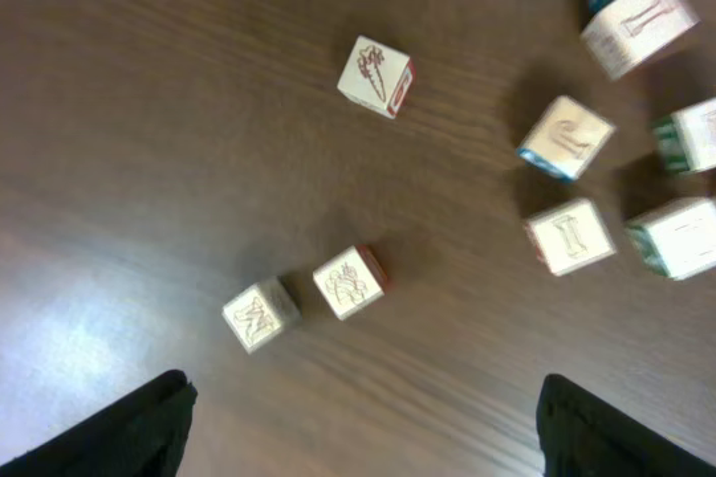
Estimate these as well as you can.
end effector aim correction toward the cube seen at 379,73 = Right by 1 centimeter and up by 6 centimeters.
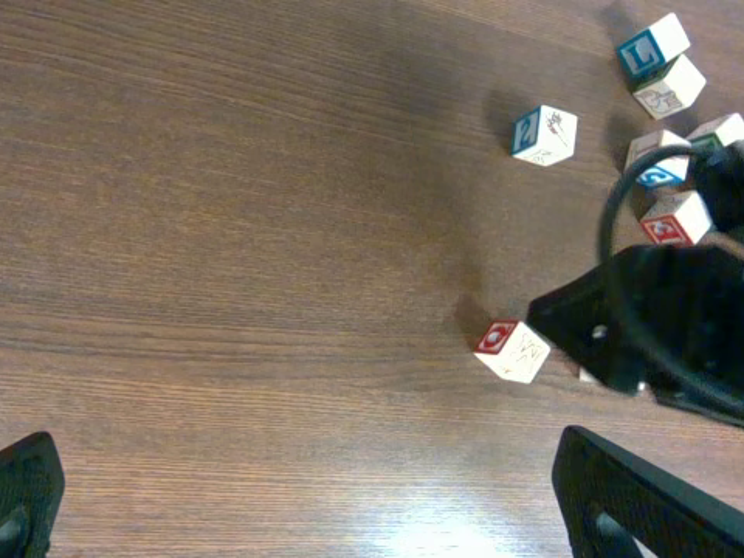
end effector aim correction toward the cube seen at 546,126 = Right by 16 centimeters and up by 2 centimeters.
